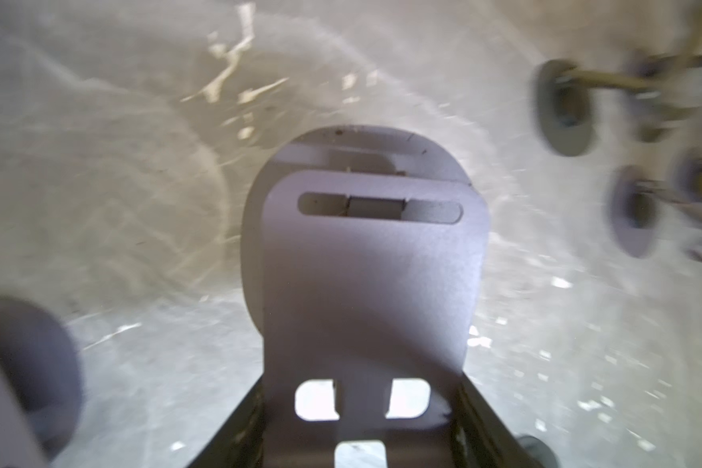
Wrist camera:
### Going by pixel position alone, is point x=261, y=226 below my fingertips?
no

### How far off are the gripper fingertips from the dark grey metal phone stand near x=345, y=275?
approx. 4.8cm

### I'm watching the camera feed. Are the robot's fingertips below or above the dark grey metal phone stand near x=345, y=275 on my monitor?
below

